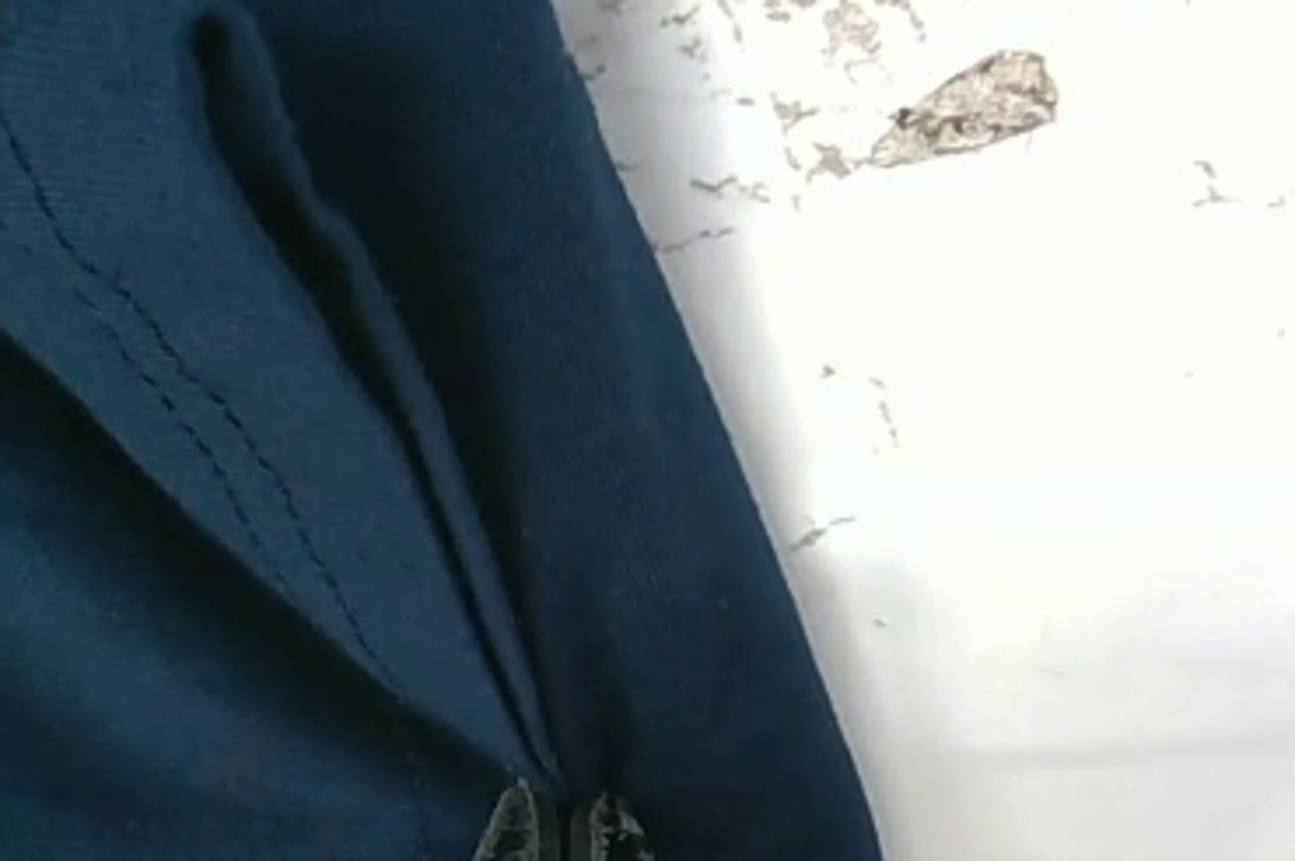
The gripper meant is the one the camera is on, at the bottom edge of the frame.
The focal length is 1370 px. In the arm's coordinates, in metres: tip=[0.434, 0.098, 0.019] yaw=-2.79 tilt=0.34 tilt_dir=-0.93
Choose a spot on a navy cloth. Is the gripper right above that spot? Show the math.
Navy cloth: pixel (96, 435)
Spot straight below the gripper: (567, 826)
Gap right in the picture ~ -0.046 m
Gap up in the picture ~ 0.043 m
Picture right, in the arm's axes = (cos(yaw), sin(yaw)) = (cos(-2.79), sin(-2.79)) = (-0.939, -0.344)
Picture up, in the arm's axes = (-sin(yaw), cos(yaw)) = (0.344, -0.939)
Move = gap right * picture right + gap up * picture up = -0.046 * (-0.939, -0.344) + 0.043 * (0.344, -0.939) = (0.058, -0.025) m
Goal = tip + move = (0.434, 0.098) + (0.058, -0.025) = (0.492, 0.073) m
Length of the move = sqrt(0.058**2 + (-0.025)**2) = 0.063 m
Lined up (within 0.02 m)? 0.063 >= 0.02, so no
